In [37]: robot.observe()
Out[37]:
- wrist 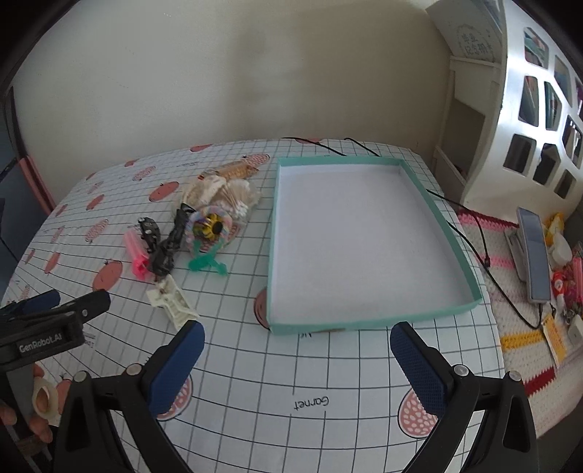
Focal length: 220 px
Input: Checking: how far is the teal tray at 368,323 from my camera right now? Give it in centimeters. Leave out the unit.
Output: 18.4
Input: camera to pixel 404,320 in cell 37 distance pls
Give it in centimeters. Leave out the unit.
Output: 18.4
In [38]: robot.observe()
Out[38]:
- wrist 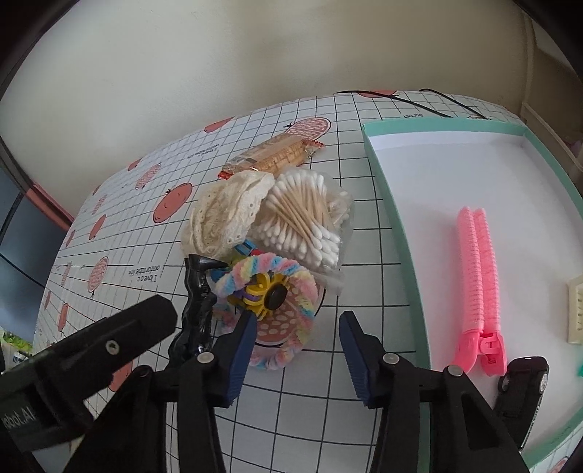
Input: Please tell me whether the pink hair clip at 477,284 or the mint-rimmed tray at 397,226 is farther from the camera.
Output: mint-rimmed tray
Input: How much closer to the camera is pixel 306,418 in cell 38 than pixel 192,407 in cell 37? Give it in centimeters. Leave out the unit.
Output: 5.1
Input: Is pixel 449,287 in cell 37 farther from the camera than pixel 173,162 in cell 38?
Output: No
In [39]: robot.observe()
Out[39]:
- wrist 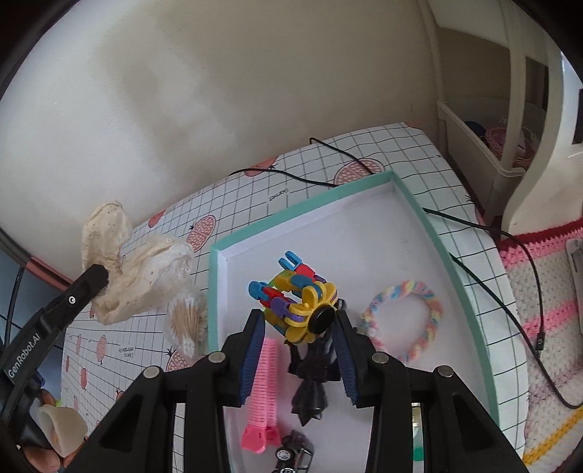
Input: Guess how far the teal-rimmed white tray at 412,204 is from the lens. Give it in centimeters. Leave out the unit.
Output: 18.7
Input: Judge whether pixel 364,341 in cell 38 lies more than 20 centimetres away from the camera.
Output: No
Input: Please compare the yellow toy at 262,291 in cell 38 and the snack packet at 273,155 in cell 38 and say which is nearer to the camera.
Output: yellow toy
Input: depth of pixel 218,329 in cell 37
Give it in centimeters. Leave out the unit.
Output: 21.1
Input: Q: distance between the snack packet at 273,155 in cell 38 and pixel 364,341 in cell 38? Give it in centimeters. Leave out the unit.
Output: 17.0
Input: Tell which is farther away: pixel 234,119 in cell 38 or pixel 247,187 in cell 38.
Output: pixel 234,119 in cell 38
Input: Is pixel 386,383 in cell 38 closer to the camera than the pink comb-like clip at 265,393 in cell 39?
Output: Yes
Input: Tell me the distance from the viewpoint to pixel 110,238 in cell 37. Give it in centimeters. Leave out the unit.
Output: 31.6
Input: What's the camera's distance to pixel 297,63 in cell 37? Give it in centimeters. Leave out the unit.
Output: 39.1
